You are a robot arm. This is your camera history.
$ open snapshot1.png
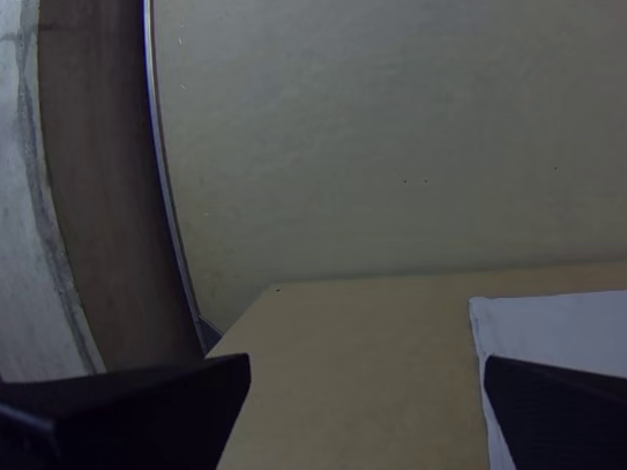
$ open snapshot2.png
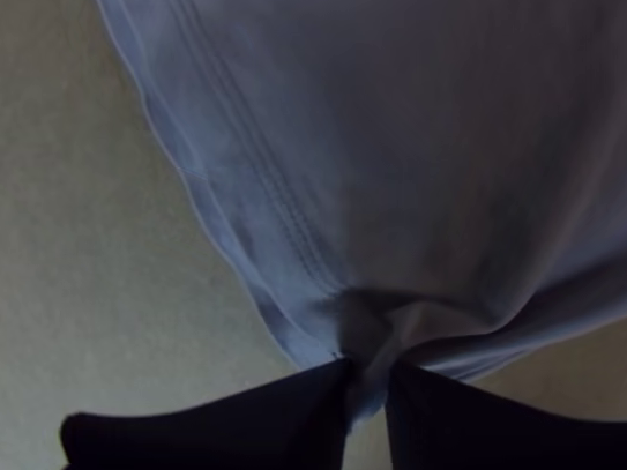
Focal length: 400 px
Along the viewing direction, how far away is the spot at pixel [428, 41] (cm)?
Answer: 8.8
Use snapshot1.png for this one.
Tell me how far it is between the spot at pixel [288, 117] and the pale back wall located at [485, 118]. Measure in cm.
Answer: 28.0
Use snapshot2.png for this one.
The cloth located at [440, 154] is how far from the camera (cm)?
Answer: 9.6
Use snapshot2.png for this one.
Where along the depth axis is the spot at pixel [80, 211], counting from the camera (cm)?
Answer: 11.4
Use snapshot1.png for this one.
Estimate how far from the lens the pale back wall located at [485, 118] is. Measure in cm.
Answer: 49.6
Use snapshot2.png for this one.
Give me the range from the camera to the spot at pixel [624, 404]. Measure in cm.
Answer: 11.1
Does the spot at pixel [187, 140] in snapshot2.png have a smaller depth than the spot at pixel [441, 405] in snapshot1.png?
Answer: Yes
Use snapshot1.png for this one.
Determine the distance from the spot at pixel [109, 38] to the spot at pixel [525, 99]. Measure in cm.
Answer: 64.7
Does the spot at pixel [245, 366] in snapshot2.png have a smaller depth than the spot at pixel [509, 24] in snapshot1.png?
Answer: Yes
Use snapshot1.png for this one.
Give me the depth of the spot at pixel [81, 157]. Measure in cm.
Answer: 51.5
